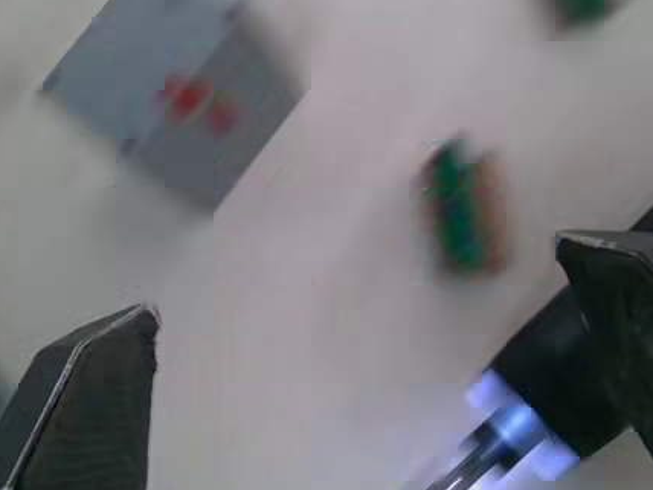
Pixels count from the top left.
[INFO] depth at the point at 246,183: 10.1 inches
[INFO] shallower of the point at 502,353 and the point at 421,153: the point at 502,353
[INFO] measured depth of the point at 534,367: 6.6 inches
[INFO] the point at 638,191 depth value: 8.0 inches
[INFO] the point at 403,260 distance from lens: 8.6 inches
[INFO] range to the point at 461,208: 8.3 inches
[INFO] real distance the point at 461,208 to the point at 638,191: 2.3 inches
